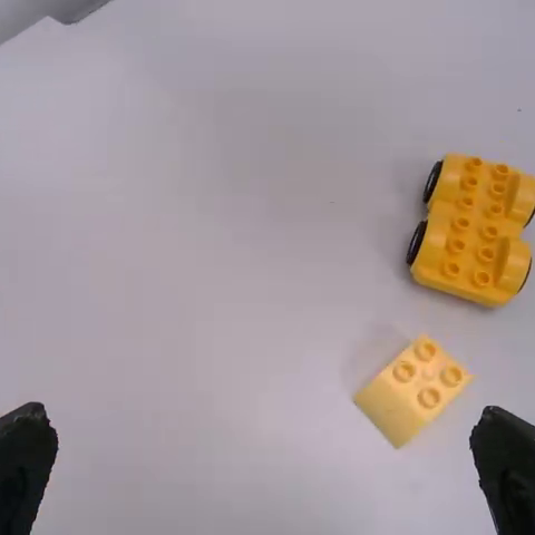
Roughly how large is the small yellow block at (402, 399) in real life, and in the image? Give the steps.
Physical span ≈ 5.0 cm
Edge pixels: (376, 424), (449, 356)
Apparent span = √((449 - 376)² + (424 - 356)²) = 100 px
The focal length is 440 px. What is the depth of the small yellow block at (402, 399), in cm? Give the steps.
Distance = focal length · physical span / apparent span = 440 · 5.0 / 100 = 22.0 cm
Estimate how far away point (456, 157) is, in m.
0.267
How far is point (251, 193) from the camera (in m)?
0.291
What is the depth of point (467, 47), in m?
0.352
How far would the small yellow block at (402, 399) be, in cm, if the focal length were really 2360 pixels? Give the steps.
Distance = focal length · physical span / apparent span = 2360 · 5.0 / 100 = 118.0 cm
